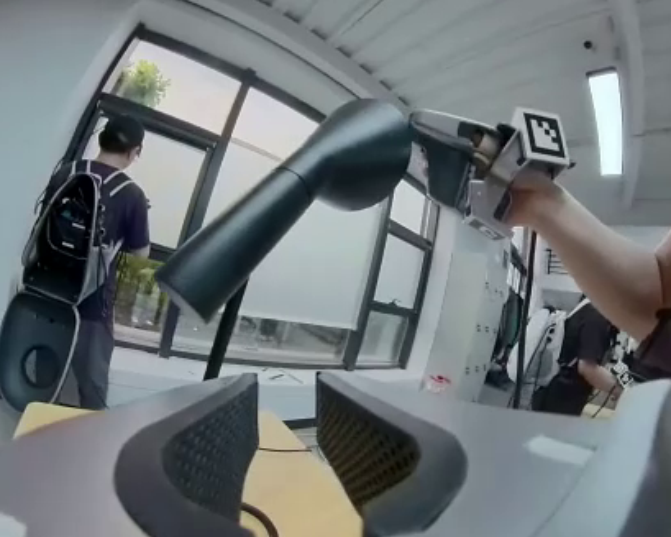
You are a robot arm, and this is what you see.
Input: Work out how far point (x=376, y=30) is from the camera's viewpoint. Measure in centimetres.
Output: 132.5 centimetres
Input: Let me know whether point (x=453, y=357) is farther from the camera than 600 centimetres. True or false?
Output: False
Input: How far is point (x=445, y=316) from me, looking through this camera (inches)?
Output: 105.3 inches
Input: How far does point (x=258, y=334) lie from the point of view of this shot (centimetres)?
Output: 184.7 centimetres
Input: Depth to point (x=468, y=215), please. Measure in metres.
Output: 0.301 metres
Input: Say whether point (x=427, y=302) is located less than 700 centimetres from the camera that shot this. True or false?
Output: True
